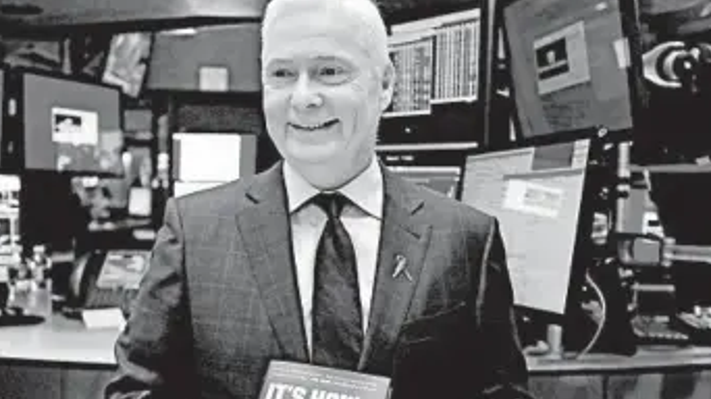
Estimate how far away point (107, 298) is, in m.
3.115
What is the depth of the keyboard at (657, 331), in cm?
246.5
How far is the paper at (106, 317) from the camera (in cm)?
293.8
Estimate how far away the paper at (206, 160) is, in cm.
314.8
